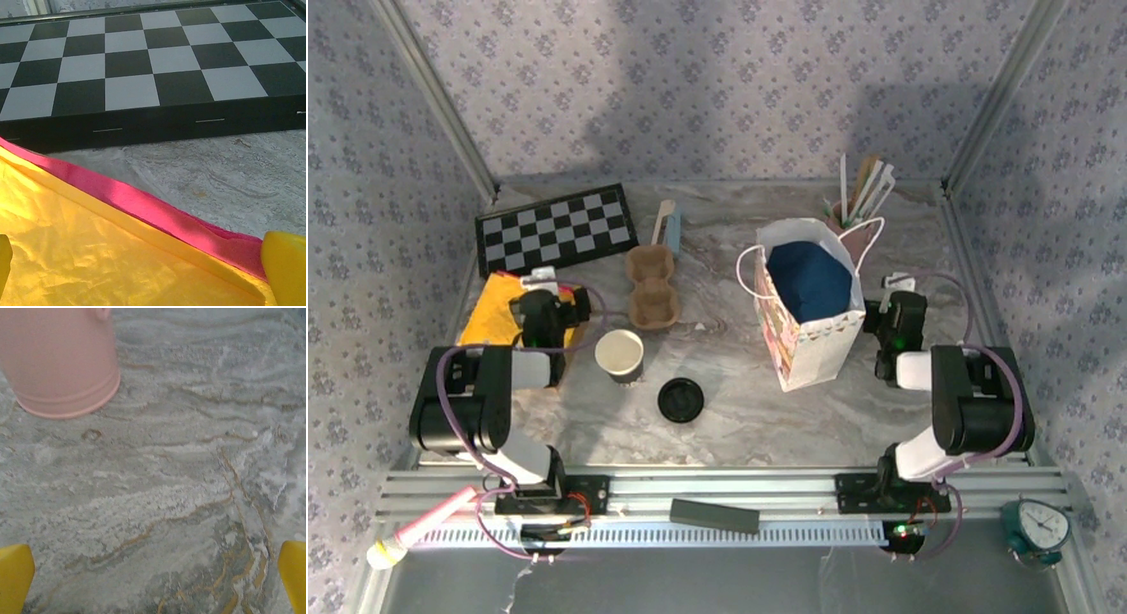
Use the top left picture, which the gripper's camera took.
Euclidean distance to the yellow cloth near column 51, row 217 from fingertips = 3.0 inches.
